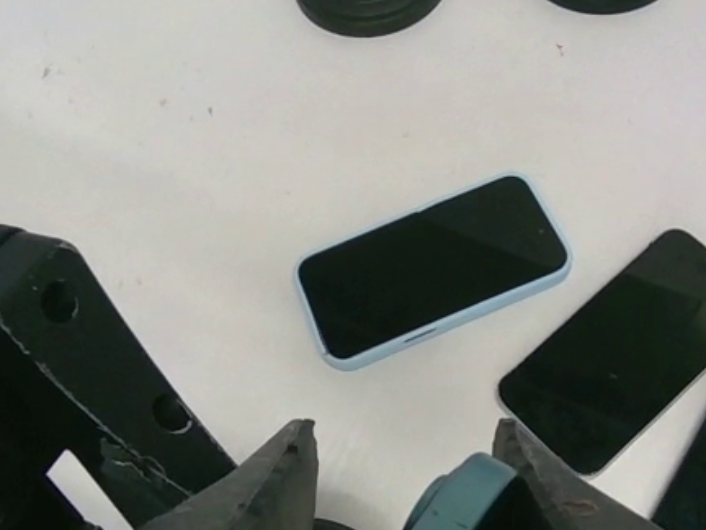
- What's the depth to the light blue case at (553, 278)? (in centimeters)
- 40.1 centimeters
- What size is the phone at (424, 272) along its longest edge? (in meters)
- 0.153 meters
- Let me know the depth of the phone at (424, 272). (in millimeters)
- 407 millimeters
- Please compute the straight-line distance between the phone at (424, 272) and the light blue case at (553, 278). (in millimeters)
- 74 millimeters
